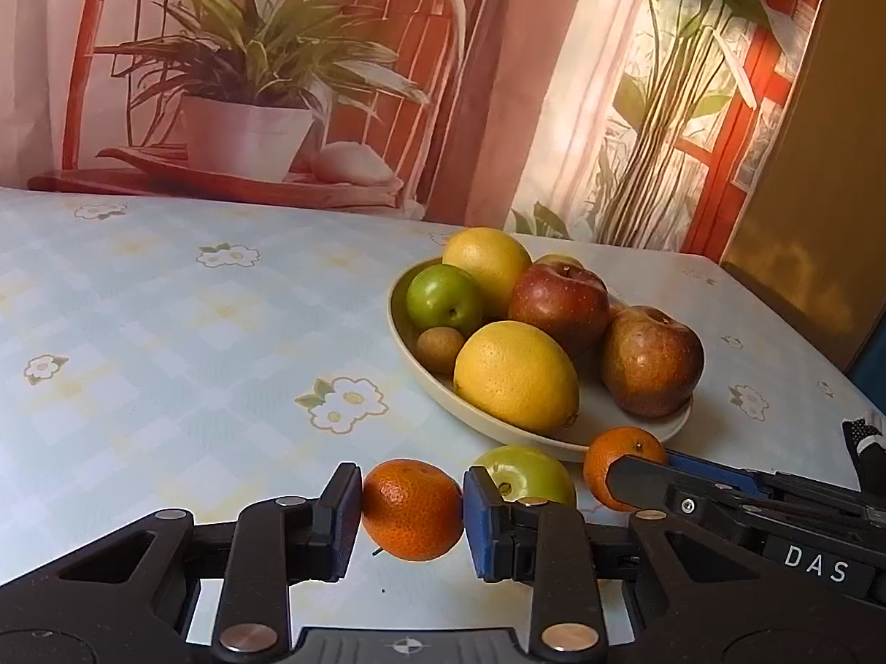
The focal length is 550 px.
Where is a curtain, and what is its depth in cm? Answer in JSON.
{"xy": [347, 1], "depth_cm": 45.7}
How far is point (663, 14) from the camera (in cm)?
51.9
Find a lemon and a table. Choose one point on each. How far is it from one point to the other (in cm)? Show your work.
Lemon: at (515, 376), depth ≈ 24.5 cm
Table: at (128, 365), depth ≈ 25.9 cm
Gap in the image plane ≈ 19.4 cm
Depth gap = 25.9 - 24.5 = 1.4 cm
Total distance = √(gap in the image plane² + depth gap²) = √(19.4² + 1.4²) = 19.5 cm
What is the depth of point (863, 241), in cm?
62.6
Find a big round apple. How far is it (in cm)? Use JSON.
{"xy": [526, 475], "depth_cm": 19.8}
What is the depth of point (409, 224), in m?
0.487
